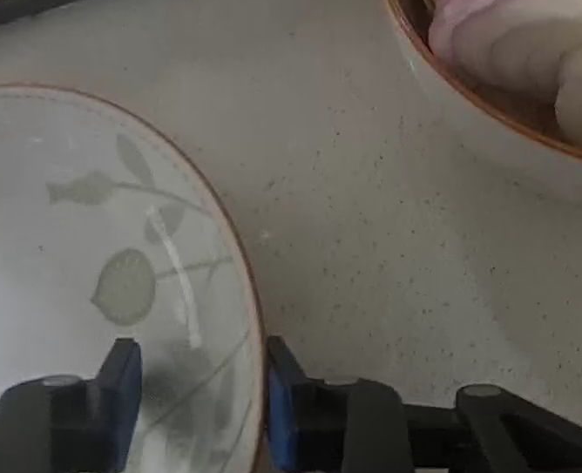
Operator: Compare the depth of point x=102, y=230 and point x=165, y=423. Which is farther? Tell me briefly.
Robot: Point x=102, y=230.
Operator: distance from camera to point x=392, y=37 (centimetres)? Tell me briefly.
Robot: 22.3 cm.
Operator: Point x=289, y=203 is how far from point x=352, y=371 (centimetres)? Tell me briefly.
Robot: About 5.6 cm.
